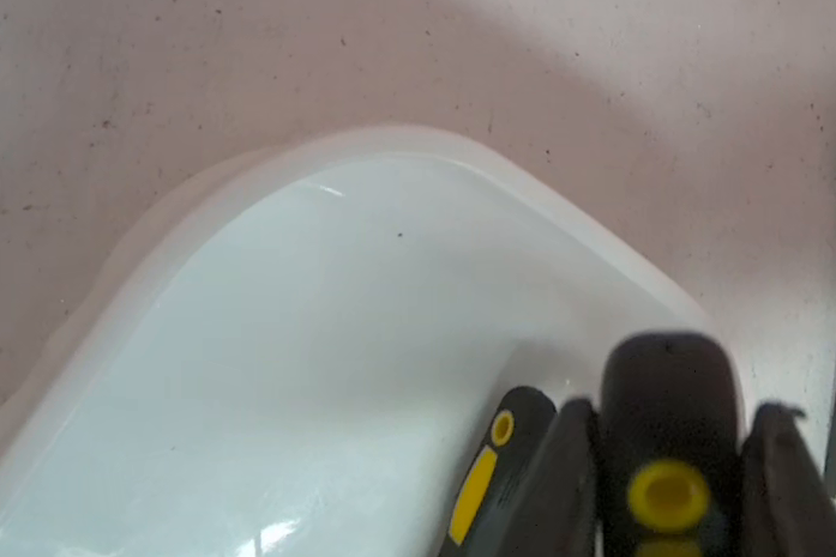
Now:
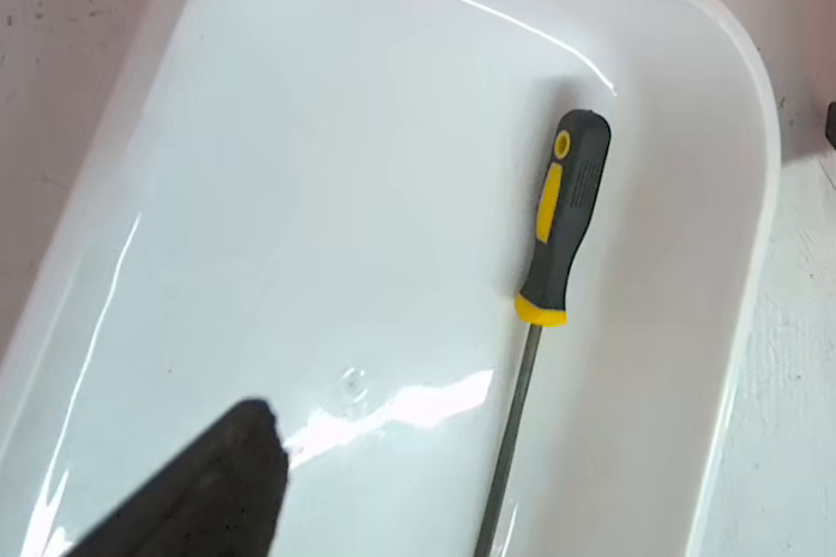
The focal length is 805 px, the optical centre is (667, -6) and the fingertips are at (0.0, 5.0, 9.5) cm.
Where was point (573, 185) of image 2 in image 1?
[505, 479]
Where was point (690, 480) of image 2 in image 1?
out of view
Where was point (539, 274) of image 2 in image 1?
out of view
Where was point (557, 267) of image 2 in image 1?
out of view
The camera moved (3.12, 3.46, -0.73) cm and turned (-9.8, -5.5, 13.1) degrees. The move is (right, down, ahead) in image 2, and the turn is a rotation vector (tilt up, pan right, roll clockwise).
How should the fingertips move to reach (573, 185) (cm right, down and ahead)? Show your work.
Same point in image 1: (505, 479)
Lens distortion: small, but non-square pixels can throw off triangulation
Depth by eye ≈ 24.7 cm
Right of the camera ≈ -2.9 cm
Down from the camera ≈ 5.5 cm
Offset = (right, down, depth) − fingertips = (-2.9, 5.5, 24.7) − (0.0, 5.0, 9.5) = (-2.9, 0.5, 15.2) cm
If I closed now, would that point be between the fingertips? no
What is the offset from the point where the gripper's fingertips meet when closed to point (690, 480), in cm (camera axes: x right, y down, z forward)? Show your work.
Same point in image 1: out of view, so can't triangulate
Depth by eye ≈ 22.7 cm
Right of the camera ≈ 0.6 cm
Down from the camera ≈ 12.9 cm
Offset = (right, down, depth) − fingertips = (0.6, 12.9, 22.7) − (0.0, 5.0, 9.5) = (0.6, 7.9, 13.2) cm
If I closed now, would that point be between the fingertips? no
